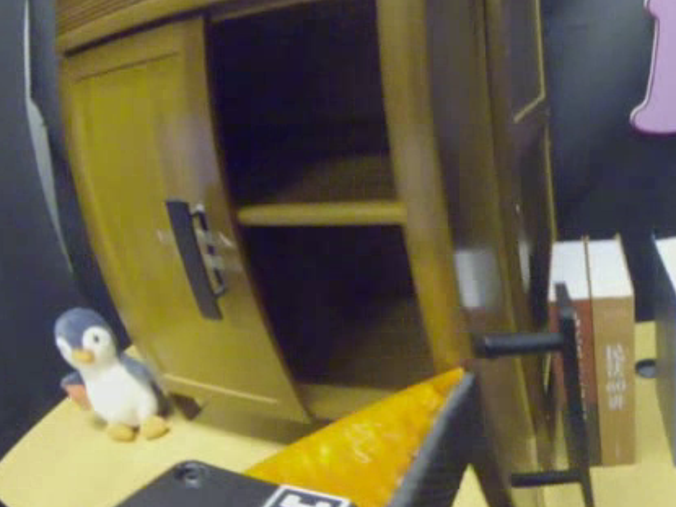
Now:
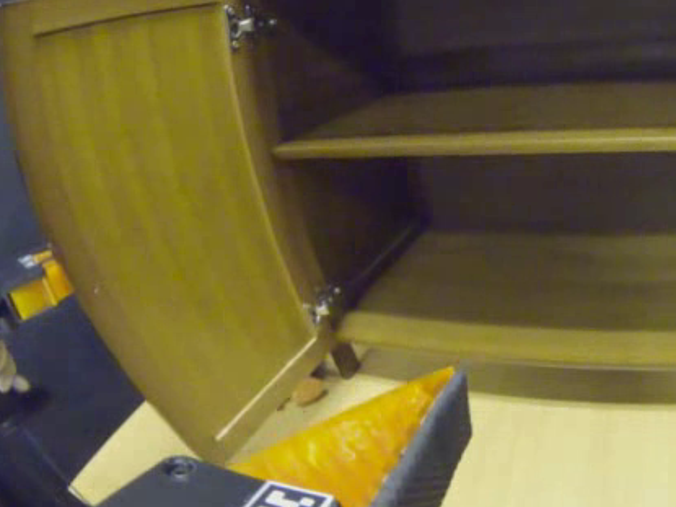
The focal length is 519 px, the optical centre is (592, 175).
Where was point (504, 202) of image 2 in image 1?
[319, 266]
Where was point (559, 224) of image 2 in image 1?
[369, 287]
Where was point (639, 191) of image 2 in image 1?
hidden
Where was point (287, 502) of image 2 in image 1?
on the gripper
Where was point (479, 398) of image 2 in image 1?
hidden
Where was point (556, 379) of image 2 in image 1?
hidden
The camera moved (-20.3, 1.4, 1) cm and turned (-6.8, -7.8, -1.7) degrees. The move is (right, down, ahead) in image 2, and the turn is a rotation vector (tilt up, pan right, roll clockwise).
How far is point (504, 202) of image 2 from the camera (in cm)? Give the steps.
Match in image 1: (319, 266)
Lens distortion: too large to triangulate
Estimated depth ≈ 81.6 cm
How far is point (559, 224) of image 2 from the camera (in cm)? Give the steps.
Match in image 1: (369, 287)
Lens distortion: too large to triangulate
Estimated depth ≈ 81.9 cm
